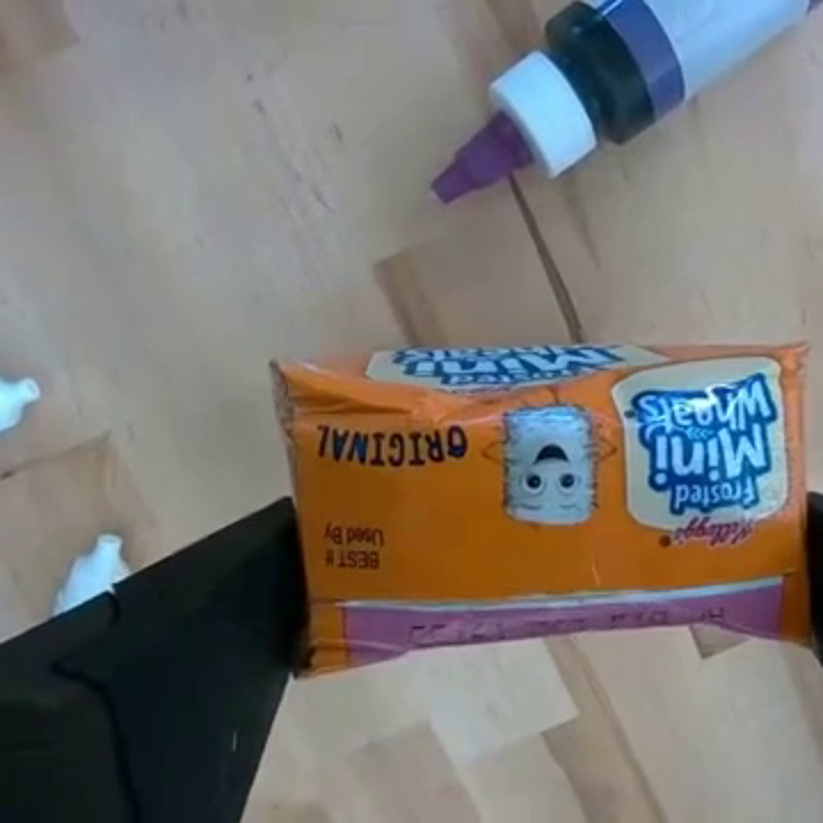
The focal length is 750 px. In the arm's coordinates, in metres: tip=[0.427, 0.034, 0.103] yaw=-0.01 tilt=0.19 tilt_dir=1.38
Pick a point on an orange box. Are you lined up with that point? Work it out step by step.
Orange box: at (547, 508)
Where the gripper would land: (570, 536)
Error right in the image ≈ -0.006 m
Error up in the image ≈ 0.010 m
Image right, in the arm's axes = (cos(yaw), sin(yaw)) = (cos(-0.01), sin(-0.01)) = (1.000, -0.010)
Image up, in the arm's axes = (-sin(yaw), cos(yaw)) = (0.010, 1.000)
Move = error right × image right + error up × image up = -0.006 × (1.000, -0.010) + 0.010 × (0.010, 1.000) = (-0.006, 0.010) m
New position = tip + move = (0.427, 0.034) + (-0.006, 0.010) = (0.421, 0.044) m
Length of the move = √((-0.006)² + 0.010²) = 0.012 m
Lined up (within 0.02 m)? 0.012 < 0.02, so yes
